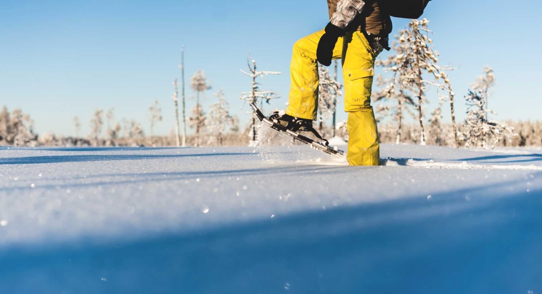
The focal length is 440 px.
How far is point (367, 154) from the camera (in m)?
2.493
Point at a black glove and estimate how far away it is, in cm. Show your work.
Location: (328, 44)
Edges: (321, 63), (335, 25)
Apparent size = √((335 - 321)² + (63 - 25)²) = 40 px
Real size ≈ 23.2 cm
Depth = focal length × real size / apparent size = 440 × 23.2 / 40 = 255.2 cm
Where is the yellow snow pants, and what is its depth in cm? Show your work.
Location: (352, 90)
Edges: (311, 34), (375, 164)
Apparent size = √((375 - 311)² + (164 - 34)²) = 145 px
Real size ≈ 85.9 cm
Depth = focal length × real size / apparent size = 440 × 85.9 / 145 = 260.7 cm
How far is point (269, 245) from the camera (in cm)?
106.1
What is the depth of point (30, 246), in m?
1.024
